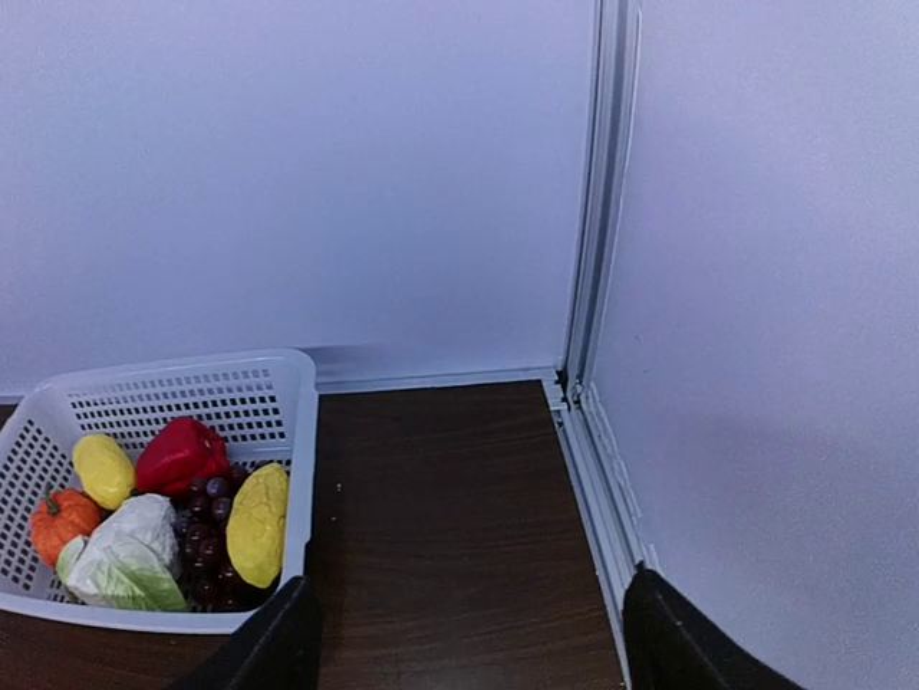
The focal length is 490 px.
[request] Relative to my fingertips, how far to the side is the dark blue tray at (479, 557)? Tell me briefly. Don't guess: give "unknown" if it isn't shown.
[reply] unknown
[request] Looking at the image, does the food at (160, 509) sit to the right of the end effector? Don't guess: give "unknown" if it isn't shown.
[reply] No
